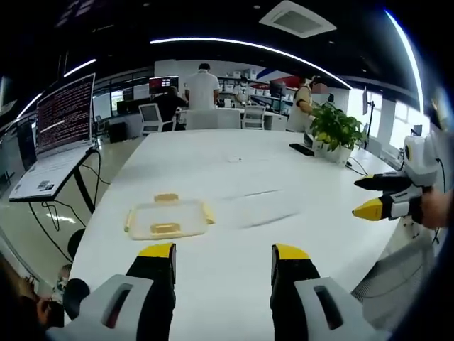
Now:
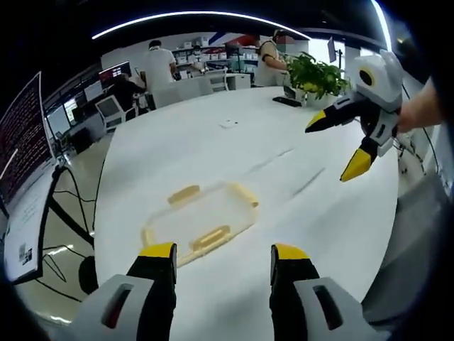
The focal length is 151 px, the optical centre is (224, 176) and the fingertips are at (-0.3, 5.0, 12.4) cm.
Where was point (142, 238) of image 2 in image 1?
[127, 218]
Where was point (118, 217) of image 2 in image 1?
[119, 199]
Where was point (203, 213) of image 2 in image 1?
[172, 215]
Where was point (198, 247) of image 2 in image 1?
[154, 231]
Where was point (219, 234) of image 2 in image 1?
[171, 228]
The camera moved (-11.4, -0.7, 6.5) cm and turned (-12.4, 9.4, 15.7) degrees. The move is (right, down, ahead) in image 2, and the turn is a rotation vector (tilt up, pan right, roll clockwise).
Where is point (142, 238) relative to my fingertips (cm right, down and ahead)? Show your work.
Same point in image 1: (127, 218)
Lens distortion: too large to triangulate
Estimated depth ~ 21.6 cm
Right of the camera ~ -14.2 cm
Down from the camera ~ 10.7 cm
From the fingertips = (right, down, depth) - fingertips = (-14.2, 10.7, 21.6) - (-0.3, 5.0, 12.4) = (-13.9, 5.7, 9.2) cm
Between the fingers? no
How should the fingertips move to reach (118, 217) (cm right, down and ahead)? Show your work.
Same point in image 1: (119, 199)
Lens distortion: too large to triangulate
Estimated depth ~ 24.7 cm
Right of the camera ~ -22.0 cm
Down from the camera ~ 8.6 cm
From the fingertips = (right, down, depth) - fingertips = (-22.0, 8.6, 24.7) - (-0.3, 5.0, 12.4) = (-21.7, 3.6, 12.3) cm
Between the fingers? no
